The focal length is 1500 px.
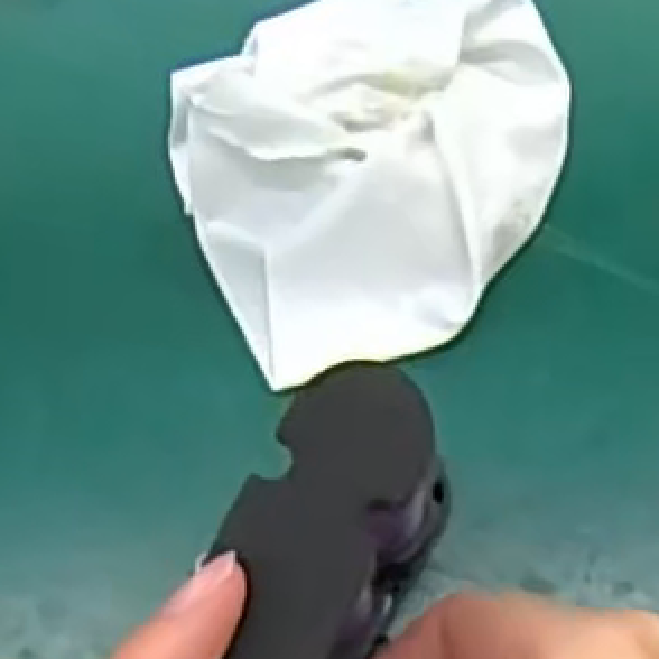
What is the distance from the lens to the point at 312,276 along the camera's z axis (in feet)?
1.147

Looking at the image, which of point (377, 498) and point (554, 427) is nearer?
point (377, 498)

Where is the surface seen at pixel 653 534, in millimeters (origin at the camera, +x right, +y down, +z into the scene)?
(74, 47, 336)

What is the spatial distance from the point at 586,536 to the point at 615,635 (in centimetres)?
9.5

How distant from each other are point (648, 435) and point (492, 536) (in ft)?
0.142

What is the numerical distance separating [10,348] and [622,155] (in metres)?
0.152

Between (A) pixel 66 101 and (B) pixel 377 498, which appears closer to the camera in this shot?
(B) pixel 377 498

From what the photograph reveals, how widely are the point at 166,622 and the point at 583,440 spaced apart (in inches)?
5.77

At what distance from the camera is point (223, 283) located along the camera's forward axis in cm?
35.4

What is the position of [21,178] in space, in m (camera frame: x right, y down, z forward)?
(-0.073, -0.035, 0.372)

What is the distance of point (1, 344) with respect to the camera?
1.191 ft

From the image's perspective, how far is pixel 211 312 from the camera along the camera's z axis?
1.171ft

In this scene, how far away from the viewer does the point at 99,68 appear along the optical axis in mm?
380

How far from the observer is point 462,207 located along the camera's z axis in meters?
0.339

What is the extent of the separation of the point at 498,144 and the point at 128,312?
9.5 cm

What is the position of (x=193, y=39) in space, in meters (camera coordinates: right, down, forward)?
(-0.033, -0.071, 0.385)

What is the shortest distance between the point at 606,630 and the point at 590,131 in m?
0.154

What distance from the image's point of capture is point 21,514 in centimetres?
34.9

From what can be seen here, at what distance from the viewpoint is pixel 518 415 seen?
13.65 inches

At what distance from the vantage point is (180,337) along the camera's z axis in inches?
14.06
